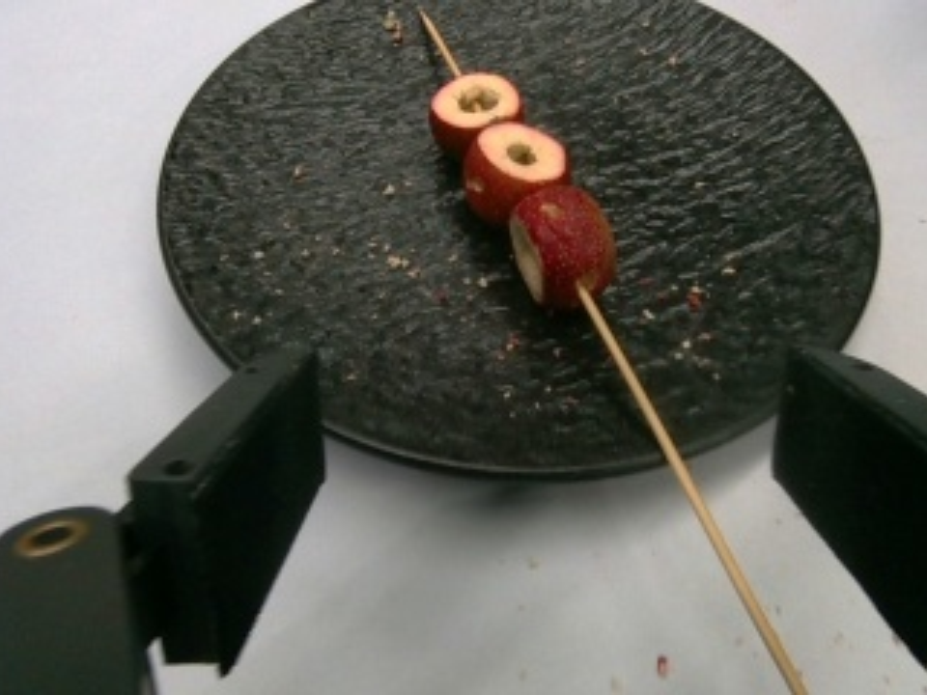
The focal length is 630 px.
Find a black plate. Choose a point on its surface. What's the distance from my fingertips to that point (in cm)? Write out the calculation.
Where the fingertips would meet: pixel (537, 389), depth ≈ 11.4 cm
Black plate: pixel (302, 218), depth ≈ 18.4 cm
Forward = object depth - fingertip depth = 18.4 - 11.4 = 7.0 cm
Right of the fingertips ≈ -6.3 cm
Down from the fingertips ≈ -4.5 cm
Total distance = √(forward² + right² + down²) = √(7.0² + (-6.3)² + (-4.5)²) = 10.4 cm
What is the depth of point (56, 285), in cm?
18.7
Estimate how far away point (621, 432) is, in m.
0.145
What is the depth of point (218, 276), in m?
0.163
